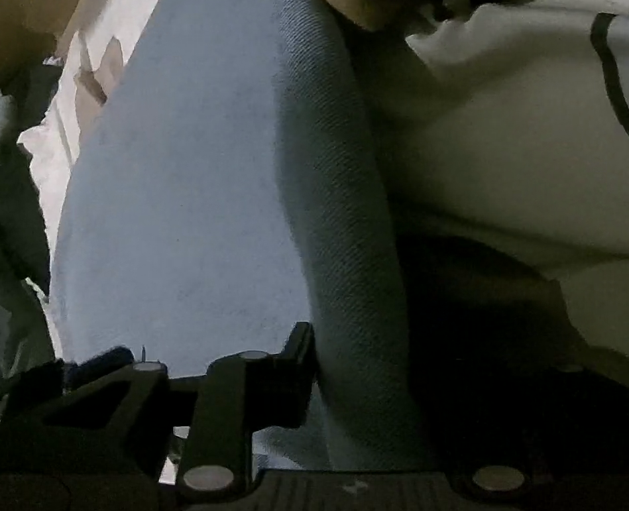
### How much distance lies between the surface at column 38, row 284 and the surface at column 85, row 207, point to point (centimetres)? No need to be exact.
55 centimeters

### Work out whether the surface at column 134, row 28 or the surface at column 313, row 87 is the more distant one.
the surface at column 134, row 28

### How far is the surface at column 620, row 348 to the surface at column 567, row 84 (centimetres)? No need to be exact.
7 centimeters

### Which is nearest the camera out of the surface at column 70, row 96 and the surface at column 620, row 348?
the surface at column 620, row 348

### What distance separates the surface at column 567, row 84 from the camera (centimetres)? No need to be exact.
11 centimeters

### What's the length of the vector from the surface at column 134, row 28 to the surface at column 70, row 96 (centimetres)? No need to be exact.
27 centimeters

